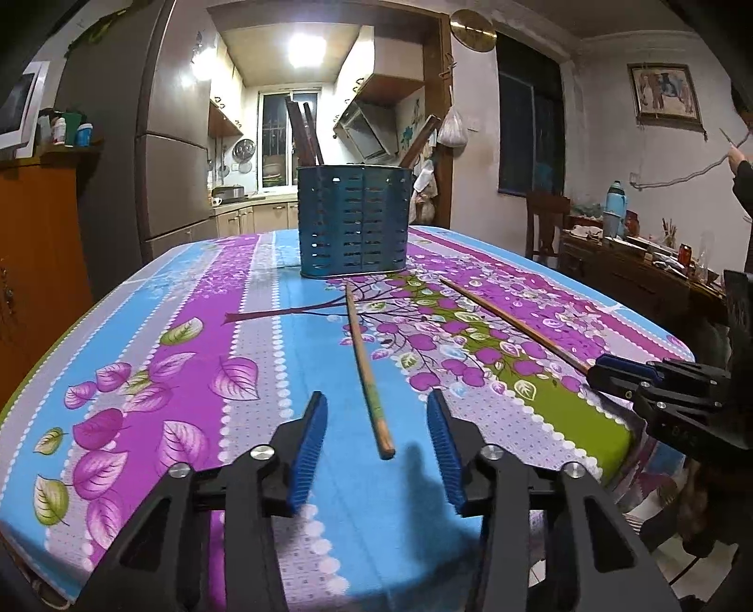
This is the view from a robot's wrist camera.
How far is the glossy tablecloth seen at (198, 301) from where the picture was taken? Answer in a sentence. The glossy tablecloth seen at (198, 301) has a depth from the camera of 28.4 cm.
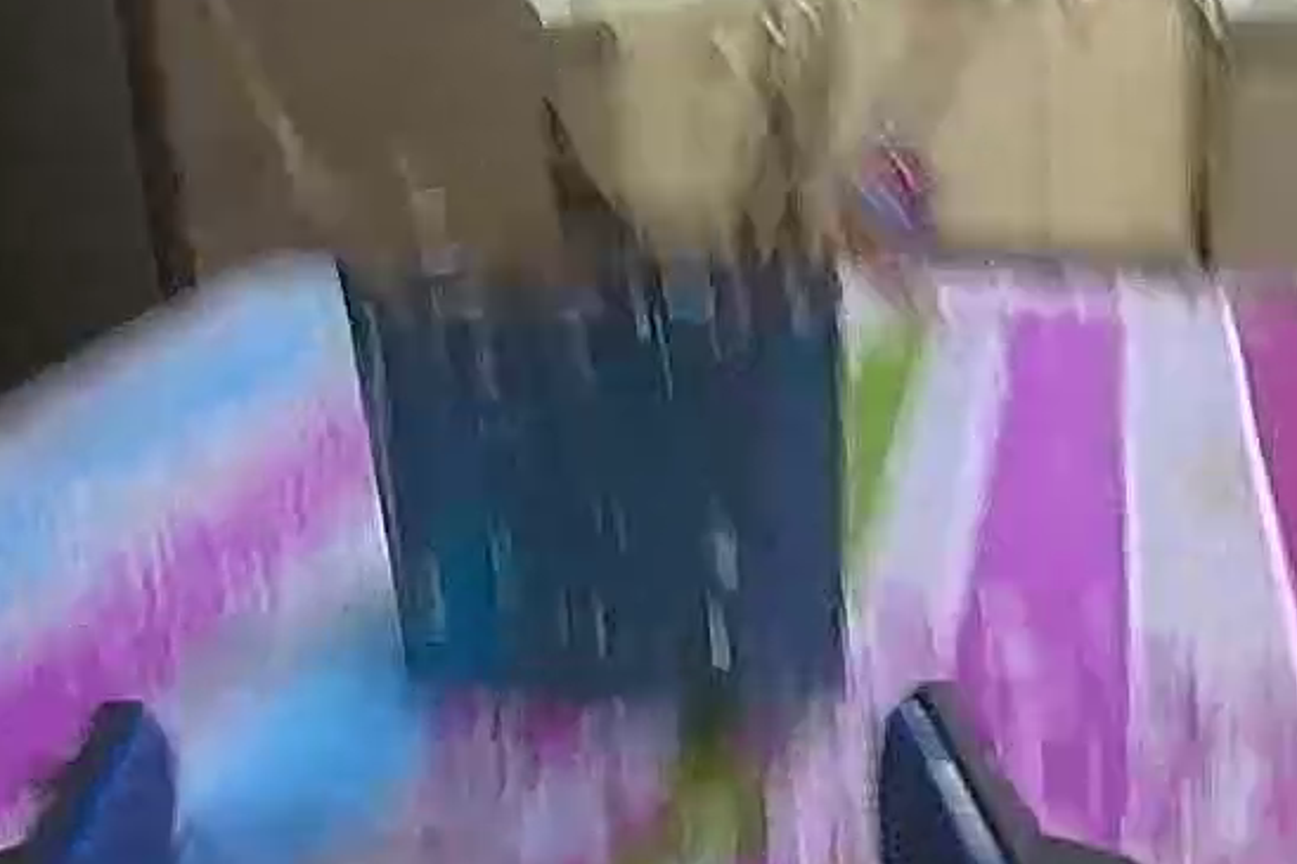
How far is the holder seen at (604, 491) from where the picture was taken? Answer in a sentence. The holder seen at (604, 491) has a depth from the camera of 40.1 cm.
